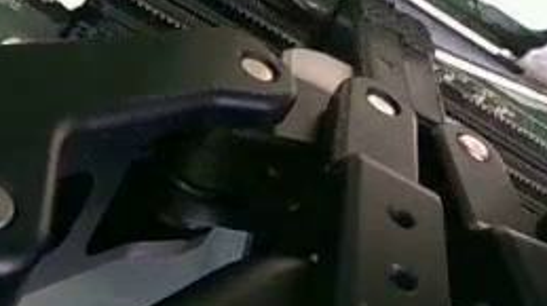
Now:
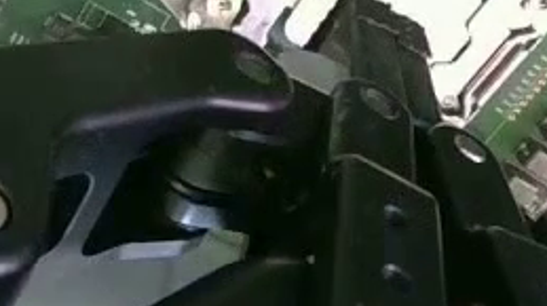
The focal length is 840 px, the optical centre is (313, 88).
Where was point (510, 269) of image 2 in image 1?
on the gripper
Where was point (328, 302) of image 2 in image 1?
on the gripper
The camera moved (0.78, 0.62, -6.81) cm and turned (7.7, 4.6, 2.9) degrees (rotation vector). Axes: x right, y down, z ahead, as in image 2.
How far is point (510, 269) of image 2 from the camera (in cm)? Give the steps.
In image 1: it moves with the camera, so can't triangulate
Estimated depth: about 9.8 cm
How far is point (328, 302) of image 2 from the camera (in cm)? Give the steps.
In image 1: it moves with the camera, so can't triangulate
Estimated depth: about 7.9 cm
